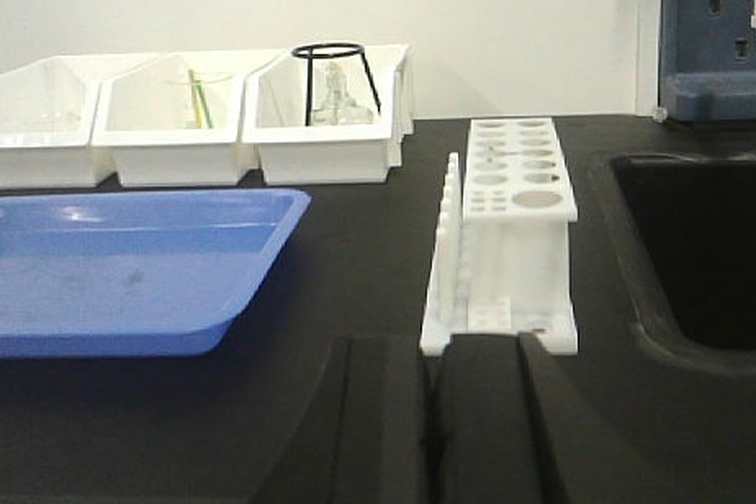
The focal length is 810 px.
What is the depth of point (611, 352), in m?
0.503
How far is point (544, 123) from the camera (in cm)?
66.4
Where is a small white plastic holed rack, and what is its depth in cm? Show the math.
Pixel: (499, 280)
Opposite edges: (436, 236), (567, 236)
Size in the image = 567 − 436 = 131 px
True size ≈ 8.4 cm
Depth = focal length × true size / size in the image = 810 × 8.4 / 131 = 51.9 cm
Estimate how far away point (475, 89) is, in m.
1.076
